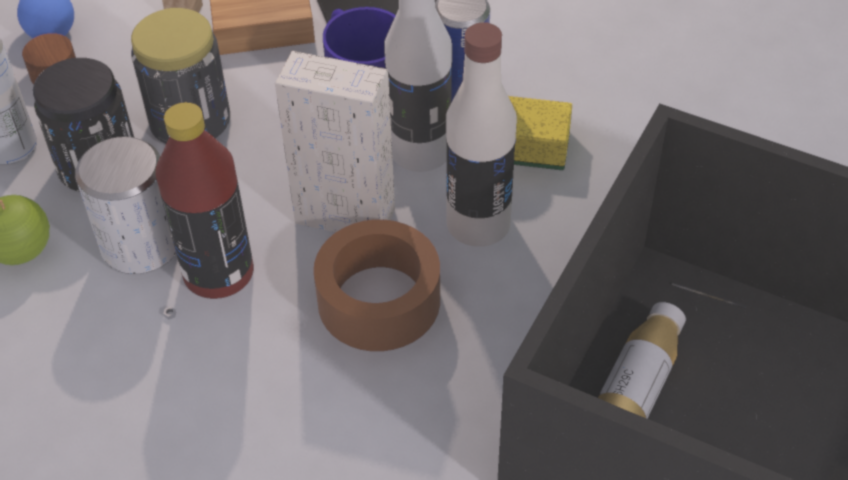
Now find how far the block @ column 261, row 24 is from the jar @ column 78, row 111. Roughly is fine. The block @ column 261, row 24 lies at a distance from the jar @ column 78, row 111 of about 0.26 meters.
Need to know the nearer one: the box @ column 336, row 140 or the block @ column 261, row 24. Looking at the box @ column 336, row 140 and the block @ column 261, row 24, the camera sits closer to the box.
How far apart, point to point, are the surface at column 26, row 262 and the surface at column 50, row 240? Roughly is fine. In the real scene, the surface at column 26, row 262 and the surface at column 50, row 240 are separated by 0.04 meters, point to point.
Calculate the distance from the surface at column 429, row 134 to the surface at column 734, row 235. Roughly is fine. The distance from the surface at column 429, row 134 to the surface at column 734, row 235 is 0.30 meters.
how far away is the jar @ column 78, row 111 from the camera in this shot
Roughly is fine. The z-distance from the camera to the jar @ column 78, row 111 is 1.15 meters.
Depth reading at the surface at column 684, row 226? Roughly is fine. From where the picture was taken, the surface at column 684, row 226 is about 1.13 meters away.
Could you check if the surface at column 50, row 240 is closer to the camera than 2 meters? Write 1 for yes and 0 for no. 1
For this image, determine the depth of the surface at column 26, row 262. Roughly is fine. The depth at the surface at column 26, row 262 is 1.16 meters.
